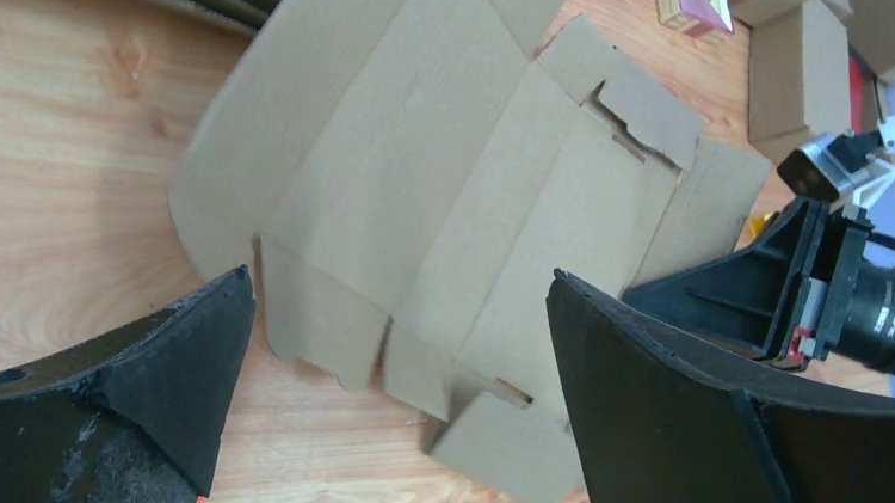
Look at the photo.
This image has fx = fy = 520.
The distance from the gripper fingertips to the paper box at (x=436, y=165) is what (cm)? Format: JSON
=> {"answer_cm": 13.4}
